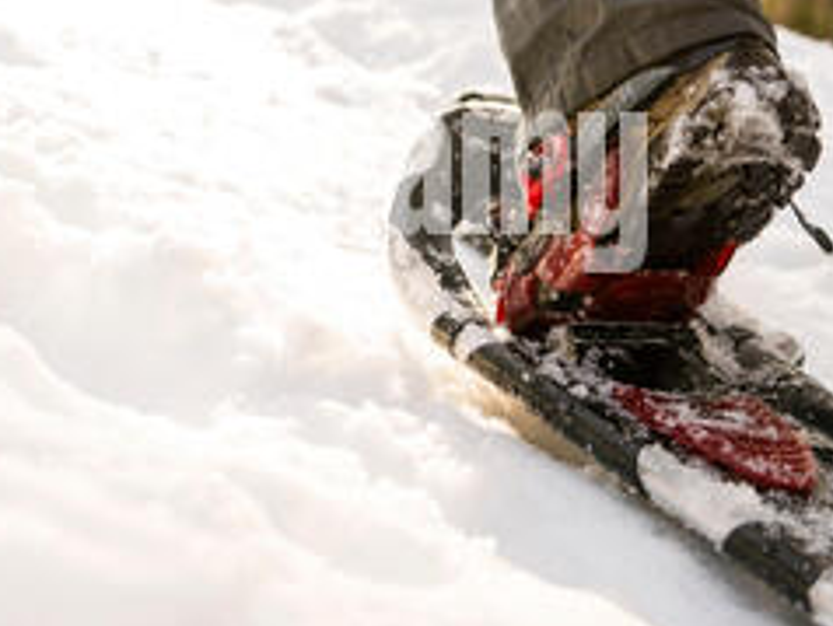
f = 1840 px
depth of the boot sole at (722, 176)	102.8 centimeters
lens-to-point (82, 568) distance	81.1 centimeters
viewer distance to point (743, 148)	101.2 centimeters
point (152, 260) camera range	114.8 centimeters
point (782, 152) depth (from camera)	102.2 centimeters
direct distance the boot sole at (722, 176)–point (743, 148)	2.4 centimeters
